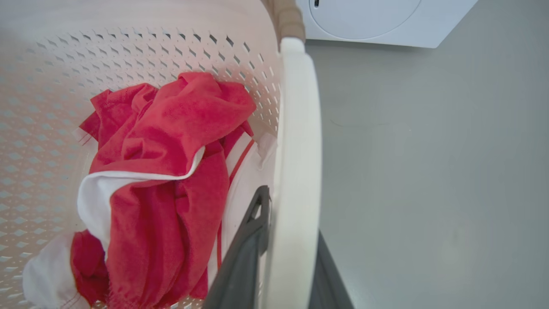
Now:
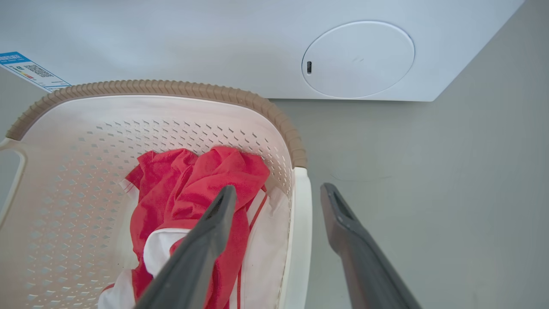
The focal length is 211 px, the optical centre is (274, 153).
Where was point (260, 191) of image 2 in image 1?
[244, 134]
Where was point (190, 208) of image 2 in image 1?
[140, 145]
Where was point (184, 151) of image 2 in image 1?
[146, 86]
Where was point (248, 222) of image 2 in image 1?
[228, 172]
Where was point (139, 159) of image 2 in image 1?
[92, 100]
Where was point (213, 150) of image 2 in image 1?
[181, 78]
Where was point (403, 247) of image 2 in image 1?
[424, 206]
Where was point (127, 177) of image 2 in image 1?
[81, 126]
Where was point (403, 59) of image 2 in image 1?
out of view
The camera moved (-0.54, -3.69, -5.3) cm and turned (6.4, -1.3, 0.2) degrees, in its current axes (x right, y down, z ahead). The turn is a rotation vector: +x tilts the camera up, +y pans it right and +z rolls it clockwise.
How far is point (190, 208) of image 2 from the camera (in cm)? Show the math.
Match in image 1: (140, 145)
Lens distortion: small
Corrected for the turn = (140, 145) rotated by (-6.4, 1.3, -0.2) degrees = (146, 169)
Shift in x = 146 - 190 = -44 px
Pixels from centre = 146 - 274 = -128 px
Depth = (focal length × move right - pixels from centre × move ahead) / shift = (211 × (-0.54) - (-128) × (-5.3)) / (-44) = (-113.94 - 678.4) / (-44) = -792.34 / (-44) = 18.0 cm
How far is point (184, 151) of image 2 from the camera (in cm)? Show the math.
Match in image 1: (146, 86)
Lens distortion: small
Corrected for the turn = (146, 86) rotated by (-6.4, 1.3, -0.2) degrees = (156, 112)
Shift in y = 112 - 151 = -39 px
Pixels from centre = 112 - 153 = -41 px
Depth = (focal length × move down - pixels from centre × move ahead) / shift = (211 × (-3.69) - (-41) × (-5.3)) / (-39) = (-778.59 - 217.3) / (-39) = -995.89 / (-39) = 25.5 cm
